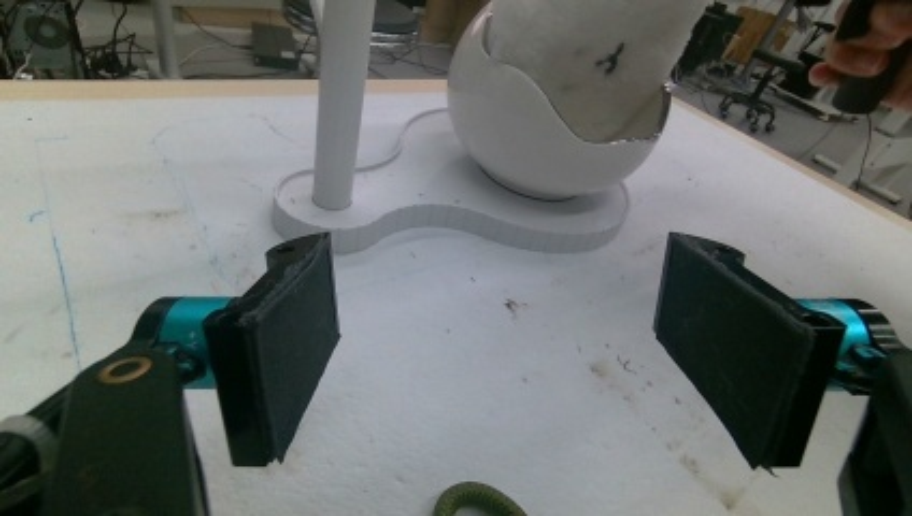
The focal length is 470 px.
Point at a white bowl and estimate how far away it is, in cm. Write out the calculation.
Location: (517, 138)
Edges: (451, 76), (641, 162)
Size in pixels = √((641 - 451)² + (162 - 76)²) = 209 px
Real size ≈ 12.0 cm
Depth = focal length × real size / size in pixels = 470 × 12.0 / 209 = 27.0 cm
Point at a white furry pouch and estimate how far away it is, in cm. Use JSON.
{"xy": [596, 48], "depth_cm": 23.0}
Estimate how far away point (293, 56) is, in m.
1.938
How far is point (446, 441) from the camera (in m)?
0.168
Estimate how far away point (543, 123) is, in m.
0.239
